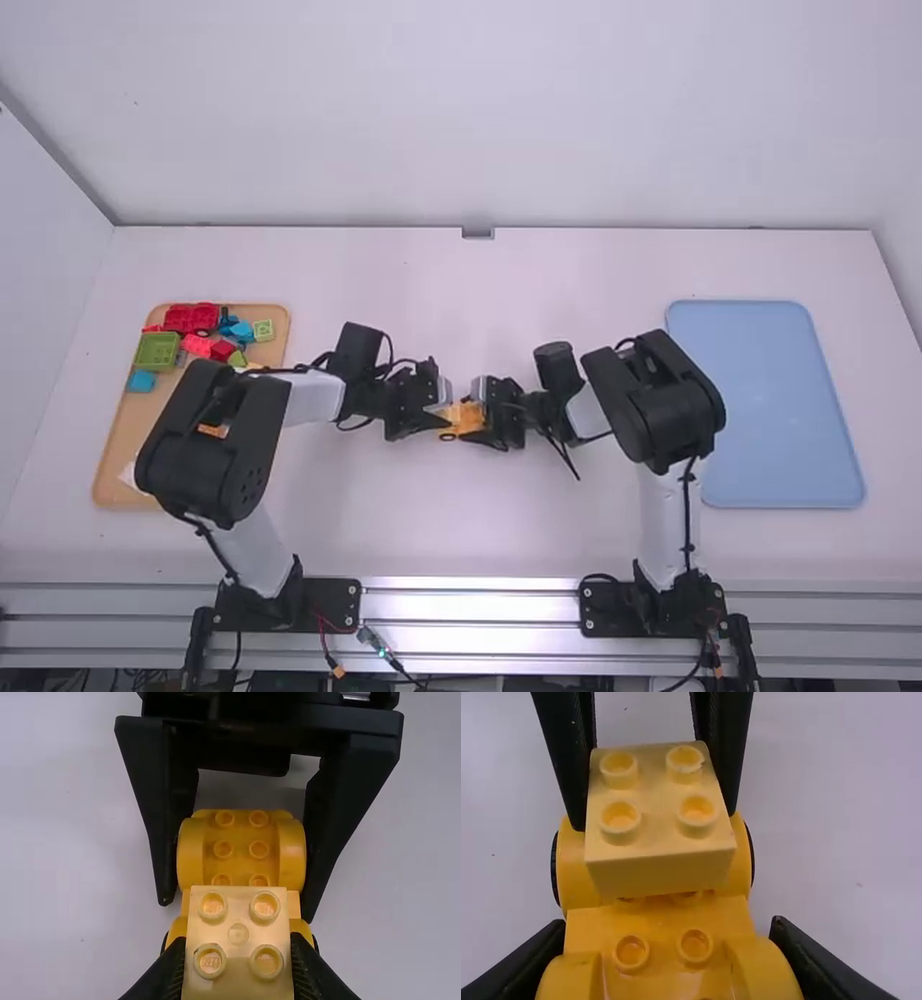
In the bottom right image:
1. Estimate the sideways and vertical offset of the pale block at (658, 858) from the gripper's line of sight. Tell me briefly.
I'd say 0.002m to the left and 0.035m up.
2. What's the depth of the pale block at (658, 858) in this frame? Tell me briefly.
The depth is 0.069m.
